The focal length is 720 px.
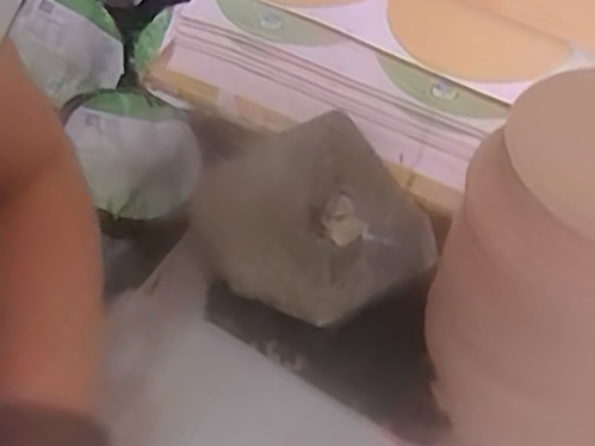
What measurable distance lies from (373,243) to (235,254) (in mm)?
100

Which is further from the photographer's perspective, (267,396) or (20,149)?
(267,396)

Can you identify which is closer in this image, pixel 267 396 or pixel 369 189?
pixel 267 396

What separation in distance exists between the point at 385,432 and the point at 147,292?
0.646 ft

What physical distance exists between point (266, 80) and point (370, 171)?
0.415 feet

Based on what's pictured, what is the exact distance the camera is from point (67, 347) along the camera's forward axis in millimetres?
396

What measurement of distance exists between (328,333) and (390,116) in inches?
7.23

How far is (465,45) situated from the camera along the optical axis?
66.8cm

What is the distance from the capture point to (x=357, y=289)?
51.3 cm

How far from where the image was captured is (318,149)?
22.34 inches

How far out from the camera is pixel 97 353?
40.4 cm

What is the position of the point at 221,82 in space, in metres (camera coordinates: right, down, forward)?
(-0.066, -0.122, 0.626)

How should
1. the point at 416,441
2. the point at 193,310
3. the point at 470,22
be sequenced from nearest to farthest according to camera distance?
the point at 416,441 → the point at 193,310 → the point at 470,22

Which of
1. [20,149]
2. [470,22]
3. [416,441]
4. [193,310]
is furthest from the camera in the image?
[470,22]

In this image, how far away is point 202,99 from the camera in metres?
0.62

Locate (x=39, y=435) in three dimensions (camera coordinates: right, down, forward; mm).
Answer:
(-118, 98, 328)

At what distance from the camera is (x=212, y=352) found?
1.653ft

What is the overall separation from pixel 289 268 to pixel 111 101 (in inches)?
14.84

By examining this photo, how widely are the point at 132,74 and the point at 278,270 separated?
20.03 inches

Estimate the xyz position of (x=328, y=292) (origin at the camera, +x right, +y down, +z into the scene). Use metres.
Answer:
(0.022, 0.049, 0.507)

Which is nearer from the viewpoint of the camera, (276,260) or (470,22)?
(276,260)

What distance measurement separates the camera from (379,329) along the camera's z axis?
0.51m

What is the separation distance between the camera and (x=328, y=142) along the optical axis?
22.44 inches
